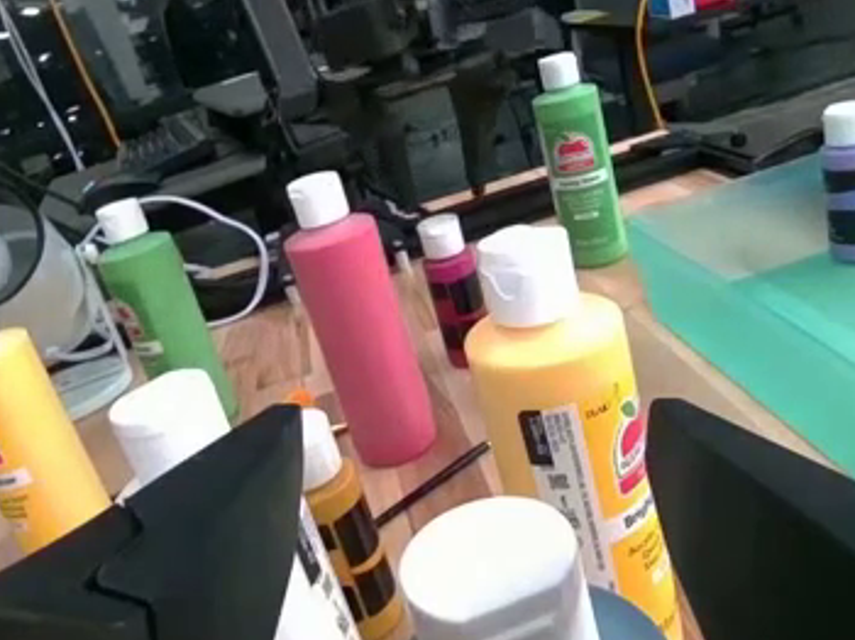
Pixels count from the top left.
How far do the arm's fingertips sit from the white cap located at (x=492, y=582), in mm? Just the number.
30
